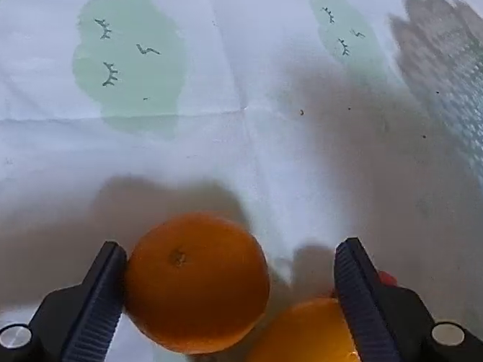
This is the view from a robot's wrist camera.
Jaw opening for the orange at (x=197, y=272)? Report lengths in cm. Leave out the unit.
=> 3.7
